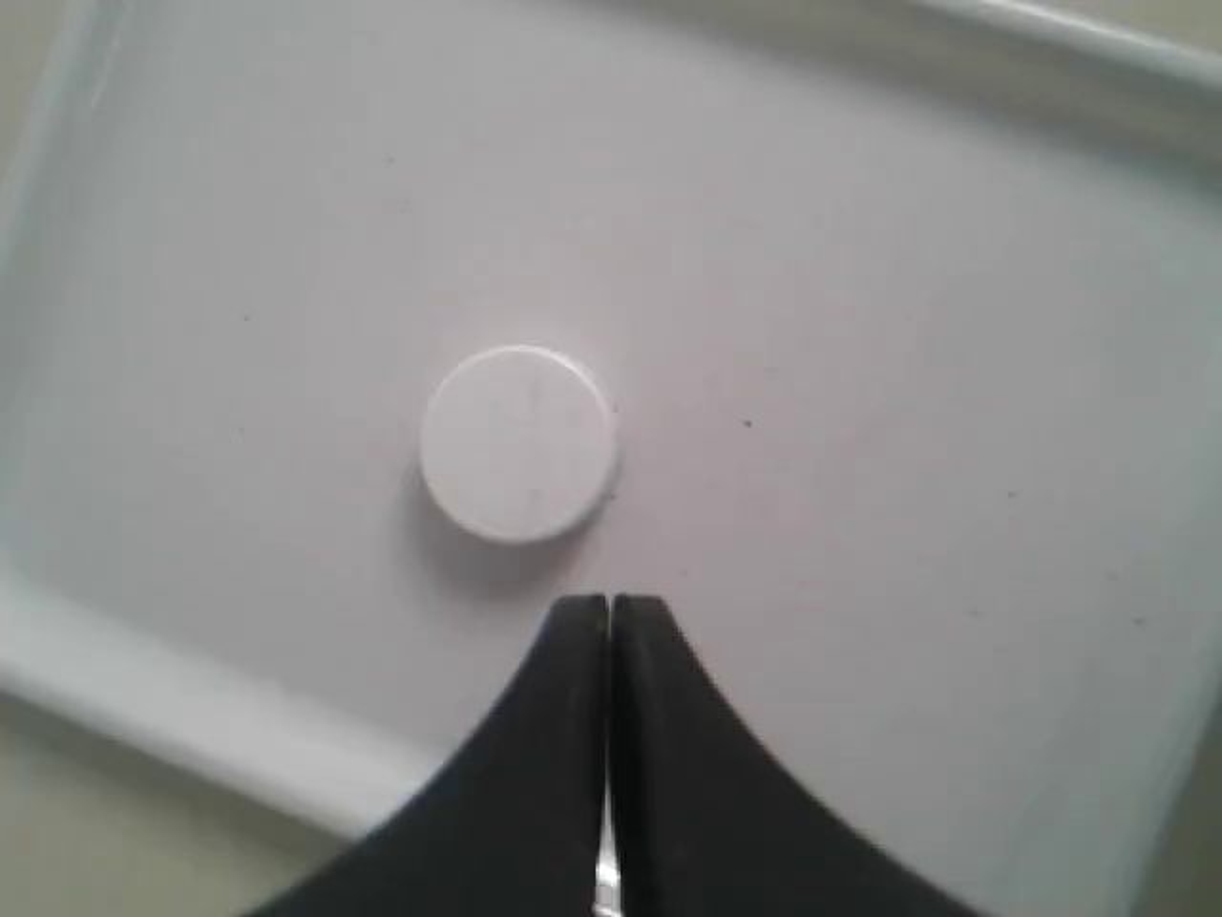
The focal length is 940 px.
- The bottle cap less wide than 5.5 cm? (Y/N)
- Y
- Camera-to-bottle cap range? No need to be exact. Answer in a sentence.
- Measured from the camera, the bottle cap is 20 cm away.
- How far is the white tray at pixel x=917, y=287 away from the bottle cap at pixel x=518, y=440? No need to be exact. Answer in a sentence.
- The distance separating the white tray and the bottle cap is roughly 9 cm.
